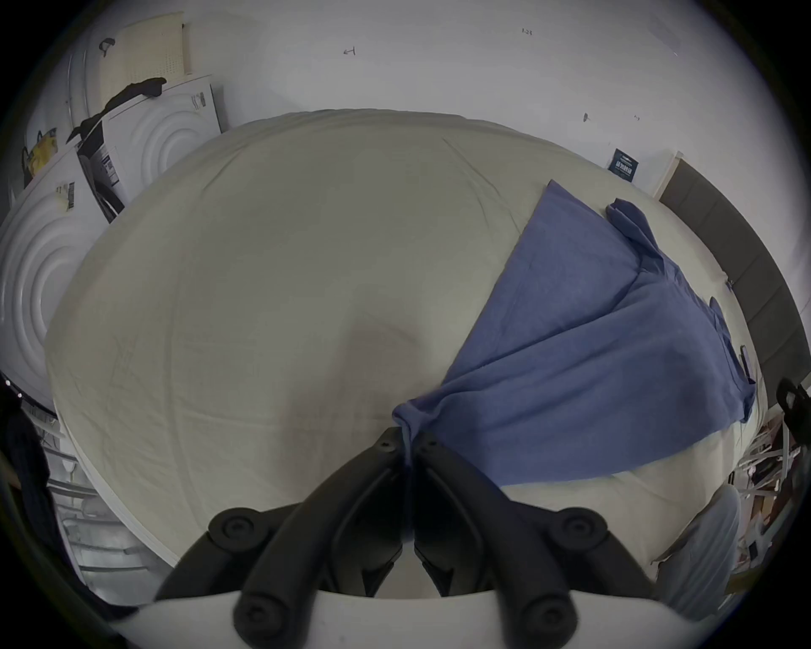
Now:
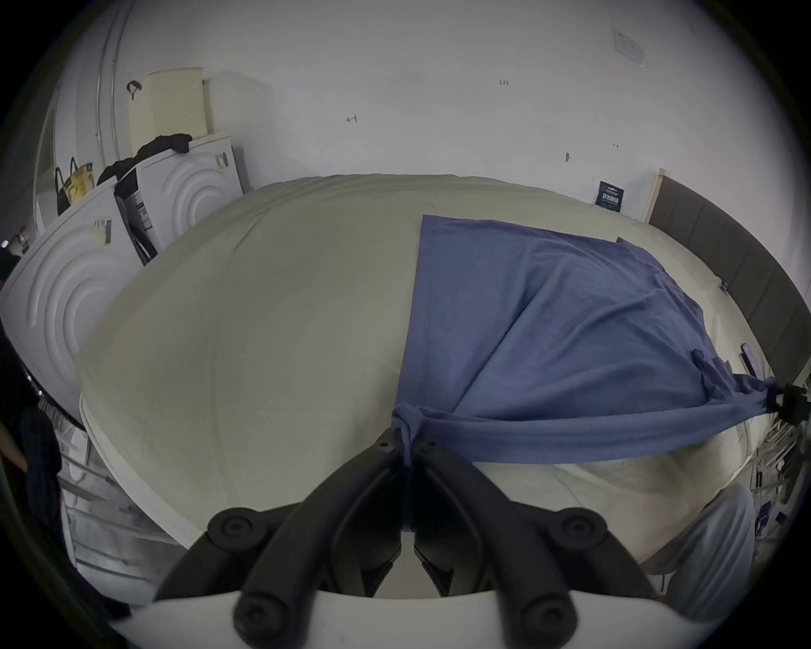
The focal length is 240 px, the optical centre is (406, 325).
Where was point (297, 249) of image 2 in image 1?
[277, 183]
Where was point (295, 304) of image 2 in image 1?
[269, 250]
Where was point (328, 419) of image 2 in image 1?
[321, 427]
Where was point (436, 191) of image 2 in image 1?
[445, 129]
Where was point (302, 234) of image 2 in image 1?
[284, 166]
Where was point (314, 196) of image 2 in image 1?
[301, 129]
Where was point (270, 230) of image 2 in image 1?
[247, 164]
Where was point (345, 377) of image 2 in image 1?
[343, 360]
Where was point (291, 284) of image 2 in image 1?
[266, 225]
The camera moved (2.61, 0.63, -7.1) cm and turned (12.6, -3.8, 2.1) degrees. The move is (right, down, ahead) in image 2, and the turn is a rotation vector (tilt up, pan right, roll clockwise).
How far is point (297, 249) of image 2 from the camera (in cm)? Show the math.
In image 1: (277, 183)
Lens distortion: too large to triangulate
Estimated depth ≈ 37.7 cm
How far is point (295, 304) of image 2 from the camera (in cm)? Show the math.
In image 1: (269, 250)
Lens distortion: too large to triangulate
Estimated depth ≈ 27.6 cm
